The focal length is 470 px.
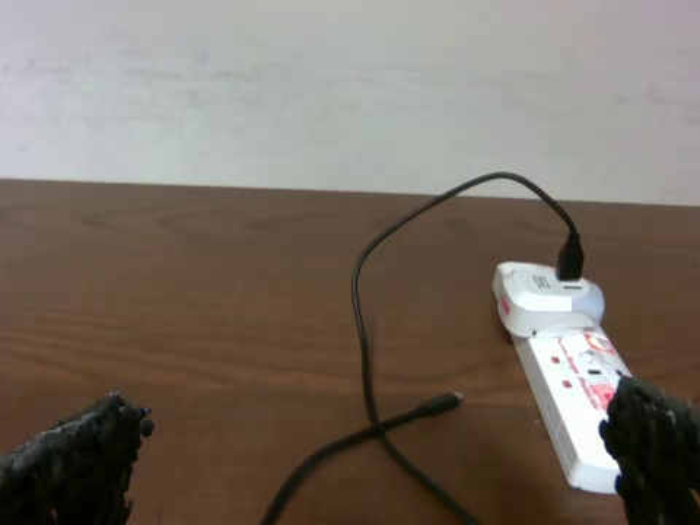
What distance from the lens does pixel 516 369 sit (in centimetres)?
33.8

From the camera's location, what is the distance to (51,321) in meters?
0.379

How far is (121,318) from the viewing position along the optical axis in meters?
0.384

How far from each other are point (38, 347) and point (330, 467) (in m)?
0.241

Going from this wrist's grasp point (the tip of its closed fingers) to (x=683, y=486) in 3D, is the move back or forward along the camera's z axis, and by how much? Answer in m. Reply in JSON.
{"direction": "back", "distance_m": 0.021}

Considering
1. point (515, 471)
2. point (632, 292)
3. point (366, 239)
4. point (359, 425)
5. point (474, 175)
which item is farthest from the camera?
point (474, 175)

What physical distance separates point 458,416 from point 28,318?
342 mm

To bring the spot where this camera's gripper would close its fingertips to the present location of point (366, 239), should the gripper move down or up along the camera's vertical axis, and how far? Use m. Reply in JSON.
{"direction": "up", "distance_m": 0.058}

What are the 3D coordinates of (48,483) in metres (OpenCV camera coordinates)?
(-0.045, 0.033, 0.070)

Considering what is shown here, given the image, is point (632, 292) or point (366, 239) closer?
point (632, 292)

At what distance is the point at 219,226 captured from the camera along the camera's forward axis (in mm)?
520

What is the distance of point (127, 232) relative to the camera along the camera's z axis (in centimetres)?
50.7

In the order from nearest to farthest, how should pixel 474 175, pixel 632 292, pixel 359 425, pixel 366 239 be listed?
pixel 359 425 < pixel 632 292 < pixel 366 239 < pixel 474 175

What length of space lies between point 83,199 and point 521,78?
21.24 inches

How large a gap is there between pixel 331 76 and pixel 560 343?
387 mm

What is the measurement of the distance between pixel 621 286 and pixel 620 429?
0.397 m

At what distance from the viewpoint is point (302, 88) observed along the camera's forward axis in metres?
0.552

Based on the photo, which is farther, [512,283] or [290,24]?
[290,24]

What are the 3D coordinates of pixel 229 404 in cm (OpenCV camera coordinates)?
(-7.8, 9.2, 30.9)

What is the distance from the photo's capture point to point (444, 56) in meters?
0.529

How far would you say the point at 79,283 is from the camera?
0.423 metres

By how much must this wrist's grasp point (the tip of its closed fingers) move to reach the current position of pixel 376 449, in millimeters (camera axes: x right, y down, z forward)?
(15, 77, 185)

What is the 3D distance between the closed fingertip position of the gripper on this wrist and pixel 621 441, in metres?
0.051

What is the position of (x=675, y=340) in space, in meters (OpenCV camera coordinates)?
(0.258, 0.062, 0.368)

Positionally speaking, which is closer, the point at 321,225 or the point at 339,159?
the point at 321,225

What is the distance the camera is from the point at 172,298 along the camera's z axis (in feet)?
1.338

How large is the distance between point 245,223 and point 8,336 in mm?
241
